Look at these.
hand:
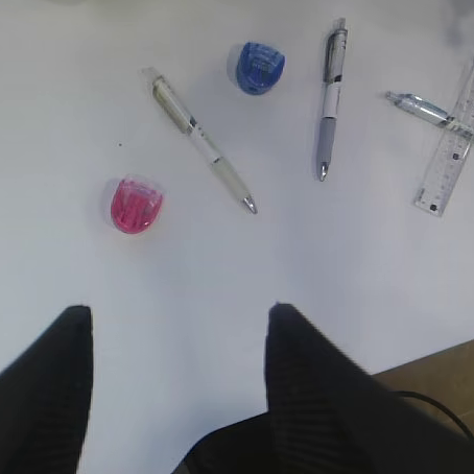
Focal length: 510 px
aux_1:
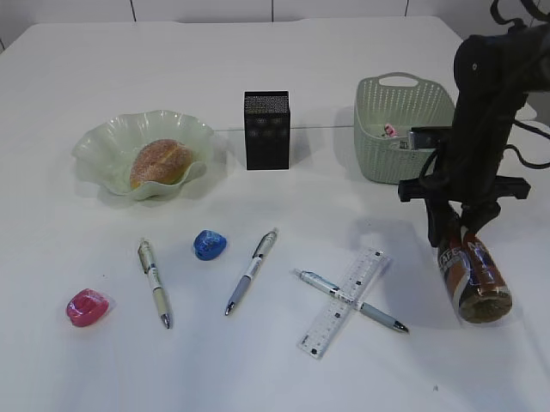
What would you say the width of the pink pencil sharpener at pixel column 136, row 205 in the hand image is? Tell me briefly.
About 3.7cm, judging by the image.
